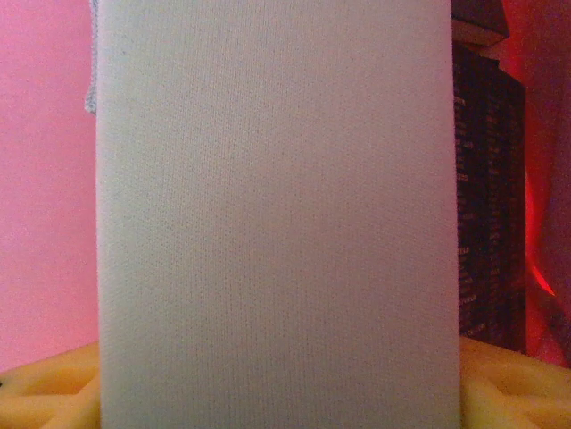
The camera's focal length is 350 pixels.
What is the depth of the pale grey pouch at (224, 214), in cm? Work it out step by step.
Actual size ~ 6.7 cm
Endpoints: (97, 214), (455, 214)
Apparent size = 455 - 97 = 358 px
Depth = focal length * actual size / apparent size = 350 * 6.7 / 358 = 6.6 cm
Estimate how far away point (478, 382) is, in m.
0.064
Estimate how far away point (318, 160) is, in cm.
6.6
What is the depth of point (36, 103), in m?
0.116
